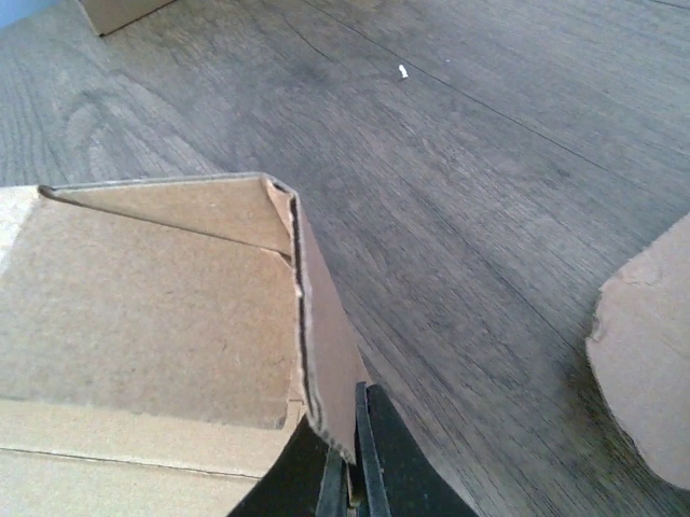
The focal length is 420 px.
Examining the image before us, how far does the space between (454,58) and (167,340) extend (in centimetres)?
24.6

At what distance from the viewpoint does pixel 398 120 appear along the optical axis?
0.24m

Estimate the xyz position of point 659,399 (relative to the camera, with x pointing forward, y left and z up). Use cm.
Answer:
(13.2, -10.0, -4.5)

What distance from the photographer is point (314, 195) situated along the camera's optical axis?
0.744ft

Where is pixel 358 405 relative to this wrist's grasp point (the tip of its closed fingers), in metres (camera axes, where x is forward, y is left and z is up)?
(-0.012, -0.002, 0.005)

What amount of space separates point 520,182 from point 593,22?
142 millimetres

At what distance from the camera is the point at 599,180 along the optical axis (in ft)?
0.65

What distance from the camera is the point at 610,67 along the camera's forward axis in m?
0.23

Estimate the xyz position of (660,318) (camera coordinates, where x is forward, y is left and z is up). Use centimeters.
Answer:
(15.4, -11.8, -2.2)

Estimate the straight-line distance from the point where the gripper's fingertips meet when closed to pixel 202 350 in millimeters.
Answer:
41

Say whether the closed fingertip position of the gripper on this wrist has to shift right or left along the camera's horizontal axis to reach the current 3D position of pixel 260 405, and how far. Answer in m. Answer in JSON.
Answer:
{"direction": "left", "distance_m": 0.022}

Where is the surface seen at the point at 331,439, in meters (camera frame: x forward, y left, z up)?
(0.066, 0.002, -0.029)

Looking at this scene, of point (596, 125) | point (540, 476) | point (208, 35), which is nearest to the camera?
point (540, 476)

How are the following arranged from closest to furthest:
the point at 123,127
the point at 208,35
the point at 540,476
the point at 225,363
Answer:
the point at 225,363 < the point at 540,476 < the point at 123,127 < the point at 208,35

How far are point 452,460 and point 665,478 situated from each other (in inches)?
2.39

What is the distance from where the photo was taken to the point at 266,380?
0.10 m

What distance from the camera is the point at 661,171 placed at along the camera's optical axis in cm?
19.3

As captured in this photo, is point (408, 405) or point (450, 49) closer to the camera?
point (408, 405)

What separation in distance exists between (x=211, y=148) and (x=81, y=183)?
0.297ft

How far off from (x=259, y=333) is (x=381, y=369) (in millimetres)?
75

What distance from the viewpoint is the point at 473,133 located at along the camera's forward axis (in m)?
0.23

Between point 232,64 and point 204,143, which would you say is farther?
point 232,64

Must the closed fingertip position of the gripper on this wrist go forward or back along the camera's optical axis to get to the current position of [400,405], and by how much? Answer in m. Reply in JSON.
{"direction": "forward", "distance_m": 0.065}

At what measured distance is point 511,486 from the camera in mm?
140

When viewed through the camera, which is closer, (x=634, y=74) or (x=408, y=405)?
(x=408, y=405)

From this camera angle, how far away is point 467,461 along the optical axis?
0.479ft

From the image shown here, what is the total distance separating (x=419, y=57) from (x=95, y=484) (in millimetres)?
286
